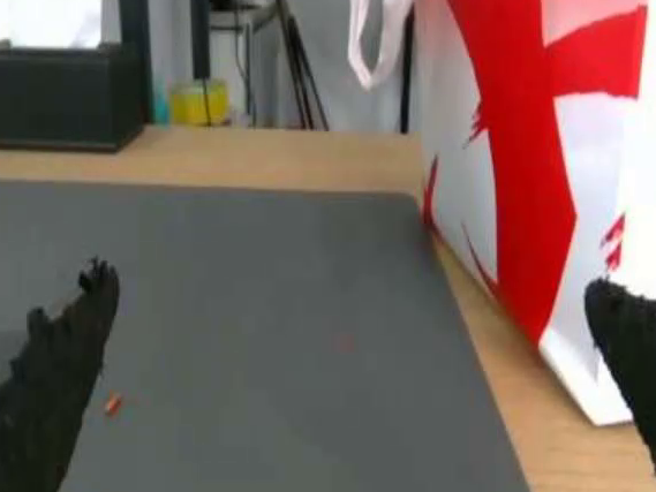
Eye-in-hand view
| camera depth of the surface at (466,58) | 35 cm |
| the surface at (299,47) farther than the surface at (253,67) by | 69 cm |
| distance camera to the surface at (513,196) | 32 cm |
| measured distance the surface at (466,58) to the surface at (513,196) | 7 cm |
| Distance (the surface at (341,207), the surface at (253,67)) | 161 cm |
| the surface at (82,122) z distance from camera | 70 cm |
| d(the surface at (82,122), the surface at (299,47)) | 216 cm |
